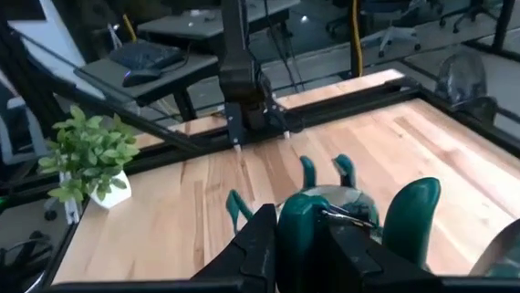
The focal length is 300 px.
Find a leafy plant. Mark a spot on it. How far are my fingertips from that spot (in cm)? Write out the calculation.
Where the fingertips would meet: pixel (297, 215), depth ≈ 10.9 cm
Leafy plant: pixel (93, 149), depth ≈ 46.7 cm
Ahead = object depth − fingertip depth = 46.7 − 10.9 = 35.8 cm
Right of the fingertips ≈ -29.0 cm
Down from the fingertips ≈ -4.3 cm
Straight-line distance = √(ahead² + right² + down²) = √(35.8² + (-29.0)² + (-4.3)²) = 46.3 cm
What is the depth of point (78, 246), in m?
0.473
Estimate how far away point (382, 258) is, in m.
0.065
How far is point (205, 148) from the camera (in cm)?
62.0
